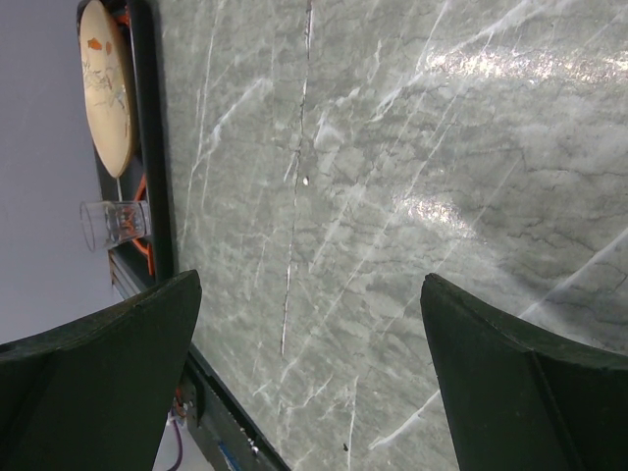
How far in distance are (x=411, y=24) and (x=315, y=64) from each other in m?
0.066

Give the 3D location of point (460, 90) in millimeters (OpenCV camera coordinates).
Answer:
(57, -58, 157)

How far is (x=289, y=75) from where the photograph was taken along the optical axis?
0.779ft

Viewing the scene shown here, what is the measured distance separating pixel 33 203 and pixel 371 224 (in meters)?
0.635

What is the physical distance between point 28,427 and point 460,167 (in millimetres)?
159

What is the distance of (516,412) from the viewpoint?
0.075m

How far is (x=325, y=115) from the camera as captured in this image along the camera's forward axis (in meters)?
0.220

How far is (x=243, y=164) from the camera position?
298 millimetres

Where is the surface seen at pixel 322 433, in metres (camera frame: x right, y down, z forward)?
(0.001, 0.148, 0.284)

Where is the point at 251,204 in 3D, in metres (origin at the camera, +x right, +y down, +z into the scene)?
(-0.054, -0.022, 0.300)

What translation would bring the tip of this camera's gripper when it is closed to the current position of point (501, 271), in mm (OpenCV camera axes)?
(79, -3, 8)

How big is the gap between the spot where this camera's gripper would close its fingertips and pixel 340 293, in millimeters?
93

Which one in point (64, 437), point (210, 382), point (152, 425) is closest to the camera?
point (64, 437)

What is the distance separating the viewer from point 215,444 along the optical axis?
1.479ft

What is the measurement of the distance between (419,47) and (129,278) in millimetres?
632

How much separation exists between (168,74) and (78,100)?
324 mm

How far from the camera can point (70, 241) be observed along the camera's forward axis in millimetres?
668

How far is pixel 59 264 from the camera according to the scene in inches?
26.43

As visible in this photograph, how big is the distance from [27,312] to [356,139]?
0.730m

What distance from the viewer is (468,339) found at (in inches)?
3.91

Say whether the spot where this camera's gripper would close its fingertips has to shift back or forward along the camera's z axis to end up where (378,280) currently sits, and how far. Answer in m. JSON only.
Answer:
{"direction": "forward", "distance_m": 0.063}

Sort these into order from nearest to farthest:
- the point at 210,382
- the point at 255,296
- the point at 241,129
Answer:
the point at 241,129 < the point at 255,296 < the point at 210,382

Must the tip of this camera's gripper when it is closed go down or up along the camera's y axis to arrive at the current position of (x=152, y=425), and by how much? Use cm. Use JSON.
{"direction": "down", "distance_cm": 3.7}

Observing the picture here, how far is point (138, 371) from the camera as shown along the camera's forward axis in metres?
0.101

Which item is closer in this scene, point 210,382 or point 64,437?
point 64,437

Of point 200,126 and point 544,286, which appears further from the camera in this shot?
point 200,126

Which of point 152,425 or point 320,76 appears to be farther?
point 320,76
